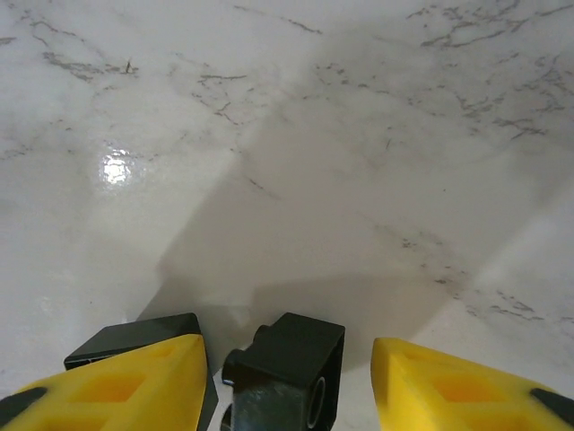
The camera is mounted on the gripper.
- What is the distance between the camera and the small black lego located at [289, 368]?
[A] 4.7 centimetres [B] 12.8 centimetres [C] 7.8 centimetres
- C
- Estimate the real-world distance between the small black lego located at [289, 368] and the spot at pixel [465, 266].
[A] 11.8 centimetres [B] 6.1 centimetres
- B
- What is the distance between the camera and the spot at pixel [297, 327]?
[A] 5.2 centimetres [B] 2.8 centimetres [C] 9.7 centimetres
- C
- Distance, the spot at pixel [297, 327] to the spot at pixel [247, 17]?
[A] 18.6 centimetres [B] 40.0 centimetres [C] 4.0 centimetres [D] 8.7 centimetres
- D
- Judge whether the spot at pixel [247, 17] lies more than 4 centimetres away from the camera.
[A] No [B] Yes
- B
